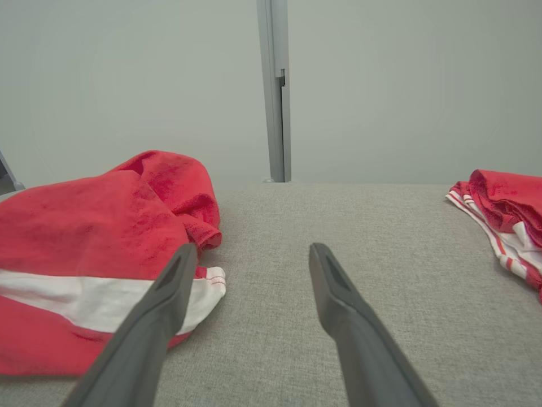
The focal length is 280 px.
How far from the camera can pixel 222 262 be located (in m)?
0.250

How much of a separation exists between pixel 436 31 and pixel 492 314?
0.564m

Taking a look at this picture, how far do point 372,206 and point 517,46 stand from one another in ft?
1.580

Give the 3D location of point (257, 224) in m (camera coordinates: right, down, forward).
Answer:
(-0.015, 0.024, 0.309)

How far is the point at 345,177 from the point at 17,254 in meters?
0.668

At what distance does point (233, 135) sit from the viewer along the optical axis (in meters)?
0.752

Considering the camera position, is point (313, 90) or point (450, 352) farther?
point (313, 90)

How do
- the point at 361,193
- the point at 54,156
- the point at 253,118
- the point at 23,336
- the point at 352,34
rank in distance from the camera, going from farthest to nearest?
the point at 54,156
the point at 253,118
the point at 352,34
the point at 361,193
the point at 23,336

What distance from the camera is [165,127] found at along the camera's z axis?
772mm

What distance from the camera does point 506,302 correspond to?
201 millimetres

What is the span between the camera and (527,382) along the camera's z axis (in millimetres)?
150

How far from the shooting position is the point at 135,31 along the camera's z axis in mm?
667

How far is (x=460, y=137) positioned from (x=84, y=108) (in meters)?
0.973

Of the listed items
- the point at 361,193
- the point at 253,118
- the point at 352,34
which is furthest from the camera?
the point at 253,118

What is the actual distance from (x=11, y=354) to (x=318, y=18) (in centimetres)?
68.9

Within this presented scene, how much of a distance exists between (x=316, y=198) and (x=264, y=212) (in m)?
0.077

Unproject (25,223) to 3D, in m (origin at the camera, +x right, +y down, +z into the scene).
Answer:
(-0.196, 0.015, 0.202)

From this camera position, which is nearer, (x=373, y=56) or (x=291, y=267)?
(x=291, y=267)

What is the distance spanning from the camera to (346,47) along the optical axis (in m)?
0.602

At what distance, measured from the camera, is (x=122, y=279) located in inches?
7.20

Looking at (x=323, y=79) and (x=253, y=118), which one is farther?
(x=253, y=118)

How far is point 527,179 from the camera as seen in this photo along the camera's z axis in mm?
310

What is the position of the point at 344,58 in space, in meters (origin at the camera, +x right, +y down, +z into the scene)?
(0.149, -0.299, 0.612)
